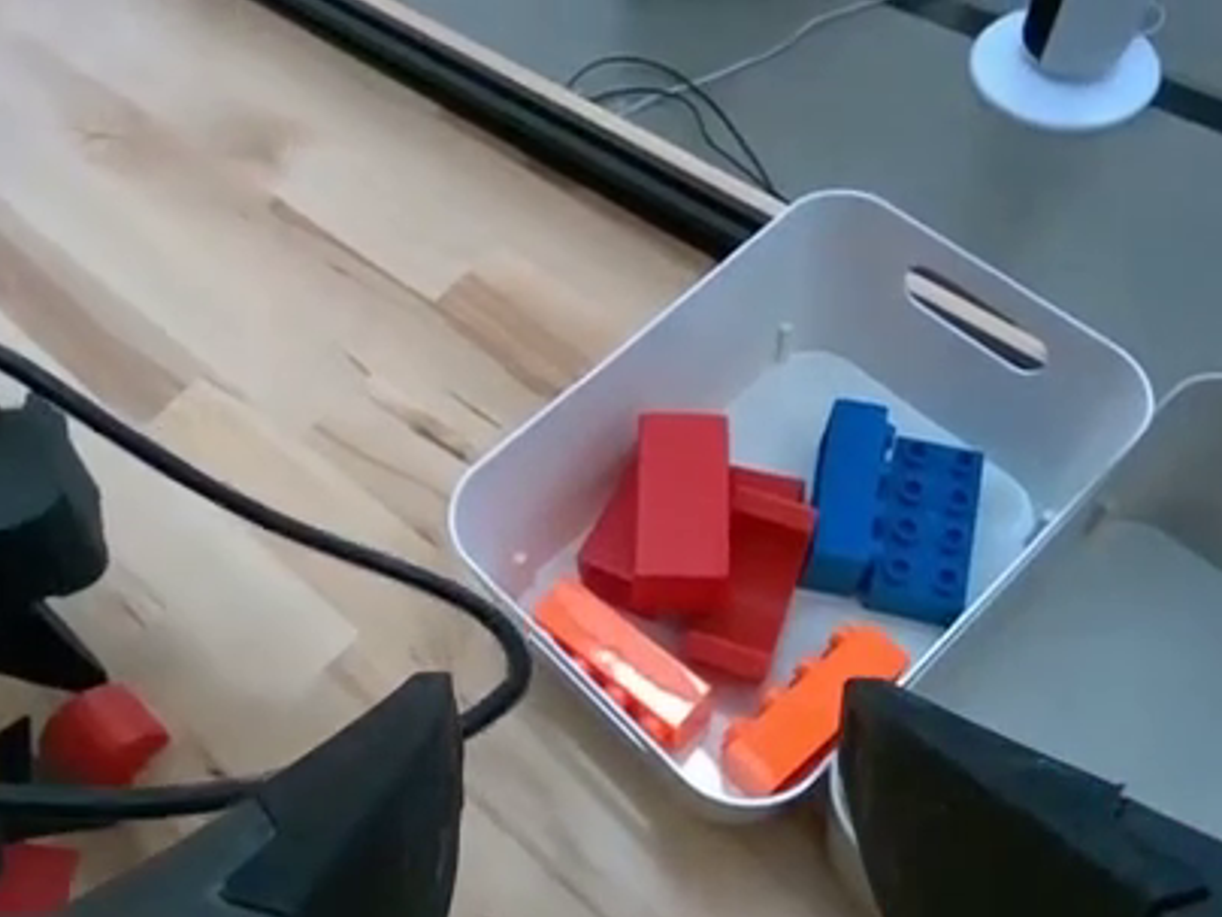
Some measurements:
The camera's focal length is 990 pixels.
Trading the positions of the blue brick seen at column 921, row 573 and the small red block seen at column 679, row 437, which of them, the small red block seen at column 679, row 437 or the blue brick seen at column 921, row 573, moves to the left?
the blue brick
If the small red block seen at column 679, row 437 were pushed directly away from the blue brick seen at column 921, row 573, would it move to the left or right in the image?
left
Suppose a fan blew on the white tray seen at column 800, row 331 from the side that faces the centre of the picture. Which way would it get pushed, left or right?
right
